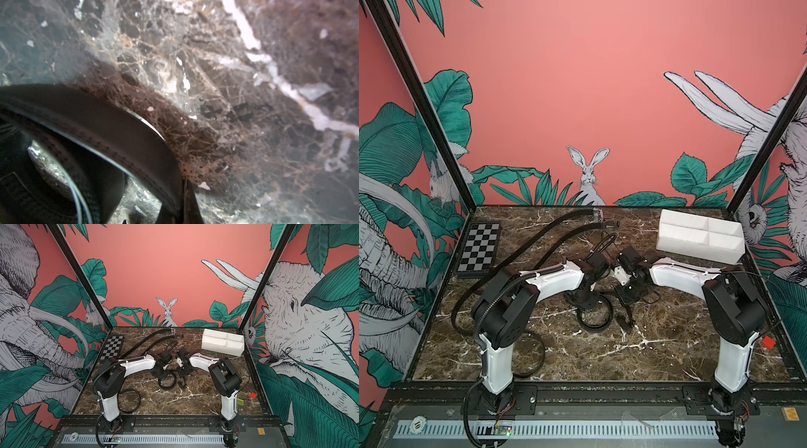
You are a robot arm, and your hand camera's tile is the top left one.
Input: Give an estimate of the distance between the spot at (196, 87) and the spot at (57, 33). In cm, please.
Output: 10.0 cm.
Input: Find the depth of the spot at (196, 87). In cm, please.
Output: 7.6 cm.
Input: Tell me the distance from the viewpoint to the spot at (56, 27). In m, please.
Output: 0.084 m.
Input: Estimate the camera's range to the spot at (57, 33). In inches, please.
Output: 3.4 in.
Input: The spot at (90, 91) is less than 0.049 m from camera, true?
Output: Nope.
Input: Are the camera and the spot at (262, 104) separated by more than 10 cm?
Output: Nope.
